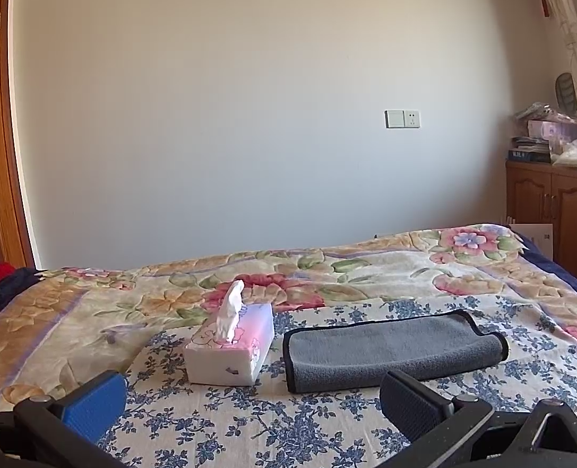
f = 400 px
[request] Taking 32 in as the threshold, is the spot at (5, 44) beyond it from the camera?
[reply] yes
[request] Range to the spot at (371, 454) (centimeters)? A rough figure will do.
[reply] 32
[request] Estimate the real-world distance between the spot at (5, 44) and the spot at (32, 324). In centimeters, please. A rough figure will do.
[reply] 170
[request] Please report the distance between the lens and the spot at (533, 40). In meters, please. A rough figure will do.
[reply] 1.67
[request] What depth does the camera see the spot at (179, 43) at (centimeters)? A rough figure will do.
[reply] 162
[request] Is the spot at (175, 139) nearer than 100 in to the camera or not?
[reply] yes
